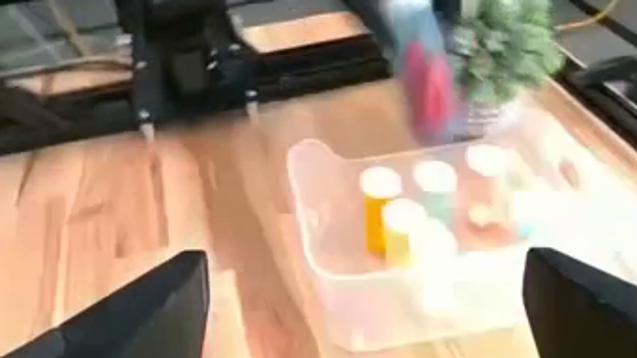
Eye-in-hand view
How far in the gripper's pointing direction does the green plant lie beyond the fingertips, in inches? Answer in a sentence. The fingertips would come level with the green plant after a forward move of 15.3 inches.
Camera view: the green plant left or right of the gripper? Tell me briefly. Measured against the claw, the green plant lies right.
